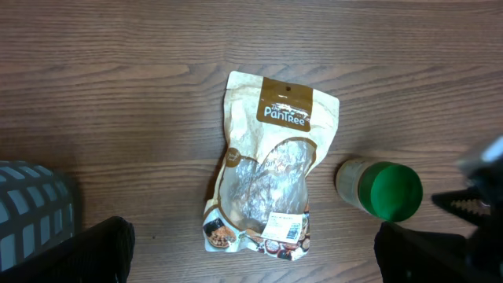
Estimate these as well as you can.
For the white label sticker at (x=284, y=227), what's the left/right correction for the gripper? Right by 1.5 in
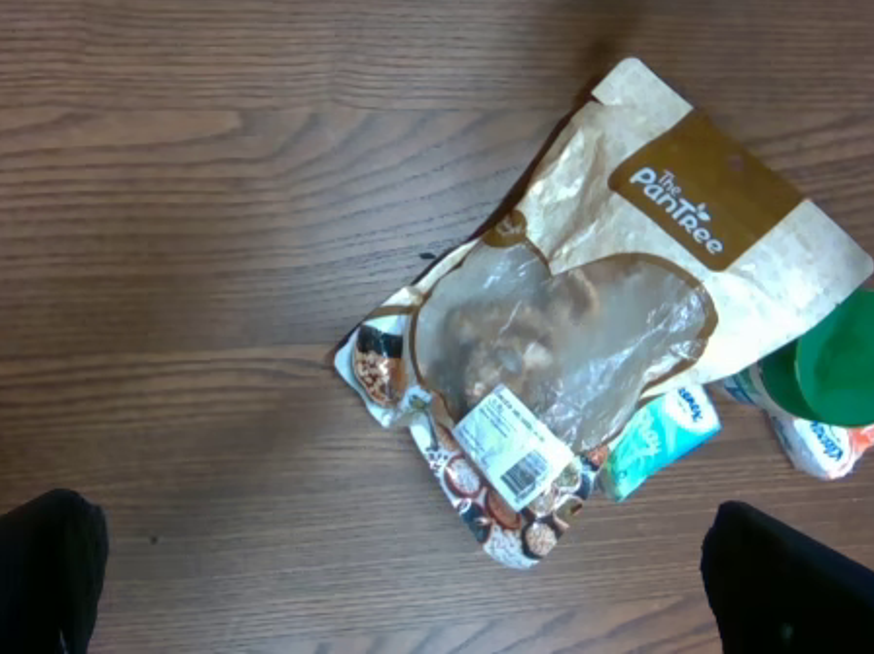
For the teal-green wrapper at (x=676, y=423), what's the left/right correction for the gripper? Right by 5.8 in
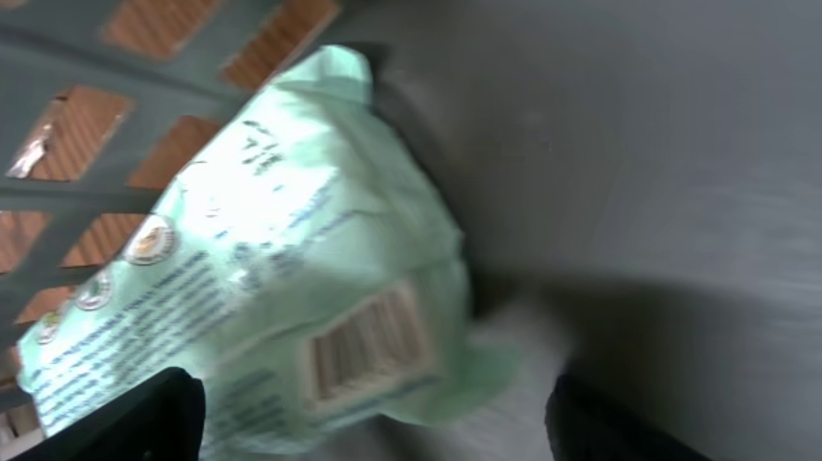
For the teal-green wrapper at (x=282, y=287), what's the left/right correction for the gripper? Left by 0.7 in
